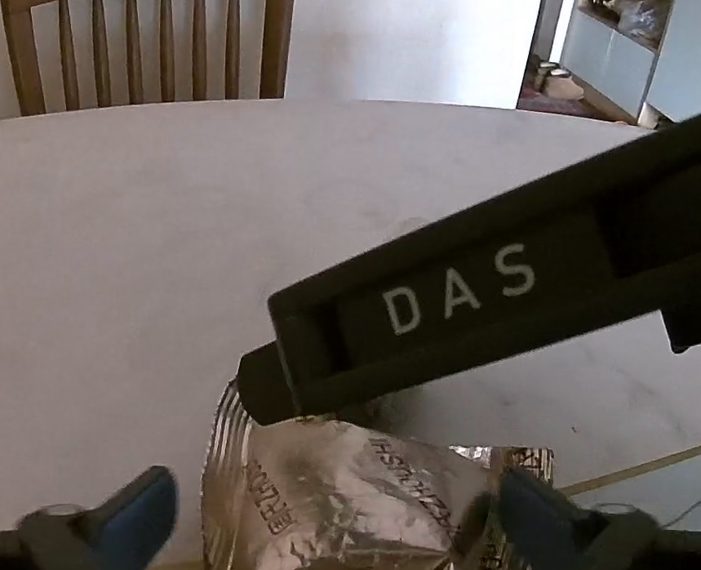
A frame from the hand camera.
Prompt: The crinkled silver foil packet near (368, 544) and point (449, 63): which is further from the camera? Format: JSON
Response: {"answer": "point (449, 63)"}

Prompt: the depth at point (294, 275)? Report lengths in centimeters. Format: JSON
Response: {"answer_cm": 25}

Prompt: What depth does the camera see point (395, 211) at? Report lengths in centimeters. Format: JSON
Response: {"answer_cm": 29}

Prompt: Estimate, in the real 3D scene, the distance from point (414, 528) to the crinkled silver foil packet near (368, 544). Report lengths in centimeters. Format: JSON
Response: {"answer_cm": 1}

Prompt: what's the real distance point (222, 354) to point (395, 211)
Report lengths in centimeters. Format: JSON
Response: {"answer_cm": 12}

Prompt: depth from camera for point (222, 354)
Report lengths in centimeters. Format: JSON
Response: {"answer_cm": 21}

